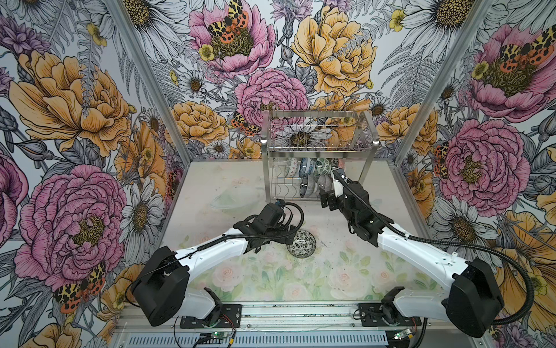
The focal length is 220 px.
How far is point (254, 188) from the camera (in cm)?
110.0
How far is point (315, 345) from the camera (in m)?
0.709
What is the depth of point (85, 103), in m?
0.618
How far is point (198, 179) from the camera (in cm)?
113.6
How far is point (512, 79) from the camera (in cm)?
65.5
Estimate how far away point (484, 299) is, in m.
0.440
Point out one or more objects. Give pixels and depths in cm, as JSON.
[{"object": "pale green geometric bowl", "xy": [292, 162], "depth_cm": 103.9}, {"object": "blue rose pattern bowl", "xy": [303, 163], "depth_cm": 114.0}, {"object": "dark blue floral bowl", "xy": [303, 180], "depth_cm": 106.1}, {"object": "green leaf pattern bowl", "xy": [323, 166], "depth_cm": 104.5}, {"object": "white slotted cable duct", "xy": [131, 340], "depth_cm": 71.0}, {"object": "green circuit board", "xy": [215, 334], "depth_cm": 71.5}]
